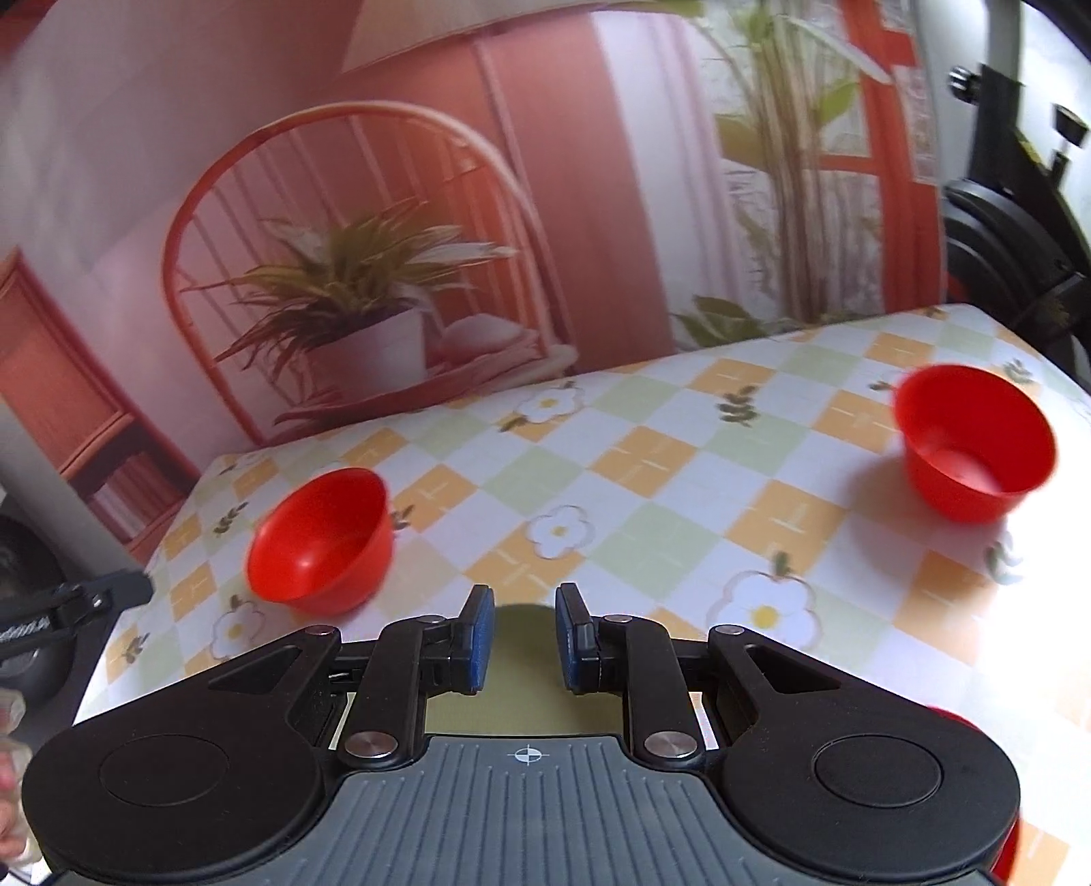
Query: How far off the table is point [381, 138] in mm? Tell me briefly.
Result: It's 254 mm up.
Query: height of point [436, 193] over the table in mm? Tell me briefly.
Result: It's 180 mm up.
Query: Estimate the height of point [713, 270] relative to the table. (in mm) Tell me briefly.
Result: Its height is 19 mm.
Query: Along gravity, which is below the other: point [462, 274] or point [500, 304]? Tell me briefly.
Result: Point [500, 304] is lower.
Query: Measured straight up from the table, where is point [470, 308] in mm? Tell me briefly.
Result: It's 47 mm up.
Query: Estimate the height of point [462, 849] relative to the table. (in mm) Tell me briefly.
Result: It's 184 mm up.
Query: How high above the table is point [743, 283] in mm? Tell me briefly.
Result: It's 0 mm up.
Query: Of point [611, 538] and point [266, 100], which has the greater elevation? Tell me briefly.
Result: It's point [266, 100].
